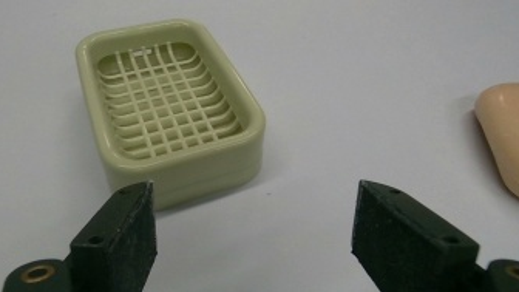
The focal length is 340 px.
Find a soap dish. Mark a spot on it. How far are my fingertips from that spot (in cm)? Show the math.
Where the fingertips would meet: at (248, 207), depth ≈ 11.4 cm
Soap dish: at (170, 108), depth ≈ 19.7 cm
Ahead = object depth − fingertip depth = 19.7 − 11.4 = 8.3 cm
Right of the fingertips ≈ -3.8 cm
Down from the fingertips ≈ -5.3 cm
Total distance = √(ahead² + right² + down²) = √(8.3² + (-3.8)² + (-5.3)²) = 10.6 cm
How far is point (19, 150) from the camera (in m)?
0.197
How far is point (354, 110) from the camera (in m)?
0.225
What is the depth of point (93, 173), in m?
0.188
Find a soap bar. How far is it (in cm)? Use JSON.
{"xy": [518, 139], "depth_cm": 18.3}
